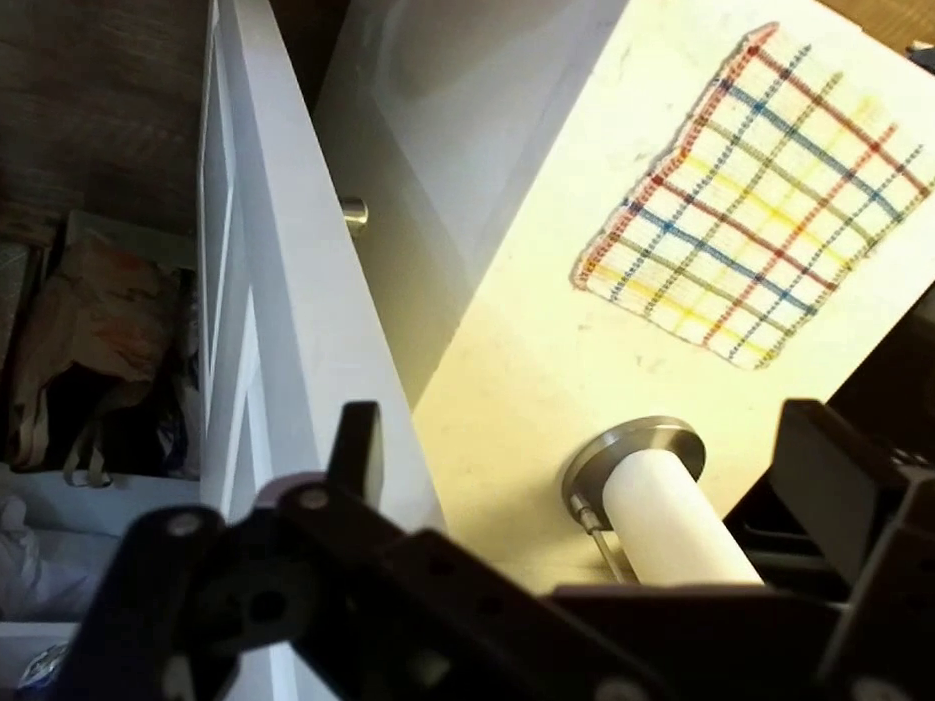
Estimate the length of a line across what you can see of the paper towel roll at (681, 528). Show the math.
True span ≈ 10.2 cm
Edge pixels: (631, 563), (711, 508)
Apparent span = √((711 − 631)² + (563 − 508)²) = 97 px
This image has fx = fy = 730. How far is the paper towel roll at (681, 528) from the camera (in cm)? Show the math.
Depth = focal length × true span / apparent span = 730 × 10.2 / 97 = 76.8 cm
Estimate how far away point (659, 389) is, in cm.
76.9
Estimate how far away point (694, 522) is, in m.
0.753
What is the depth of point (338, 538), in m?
0.105
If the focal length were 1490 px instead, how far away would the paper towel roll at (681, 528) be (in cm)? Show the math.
Depth = focal length × true span / apparent span = 1490 × 10.2 / 97 = 156.7 cm
